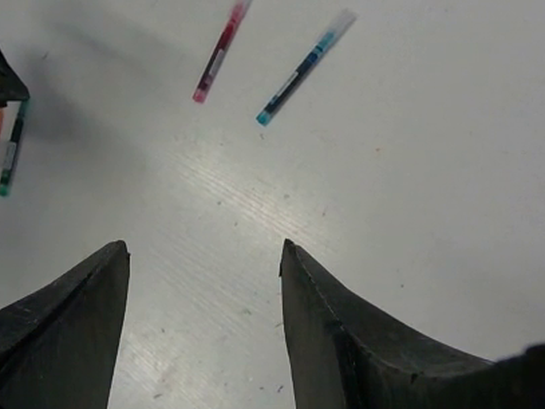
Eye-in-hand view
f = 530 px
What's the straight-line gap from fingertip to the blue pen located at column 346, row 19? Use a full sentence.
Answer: The Euclidean distance from the gripper fingertips to the blue pen located at column 346, row 19 is 432 mm.
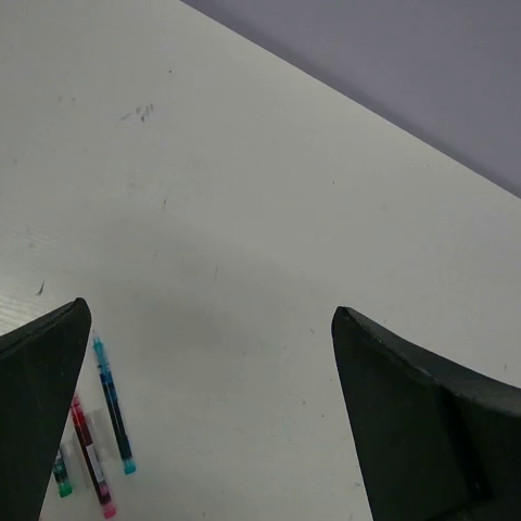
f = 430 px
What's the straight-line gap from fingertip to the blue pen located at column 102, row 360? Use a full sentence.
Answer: The Euclidean distance from the gripper fingertips to the blue pen located at column 102, row 360 is 251 mm.
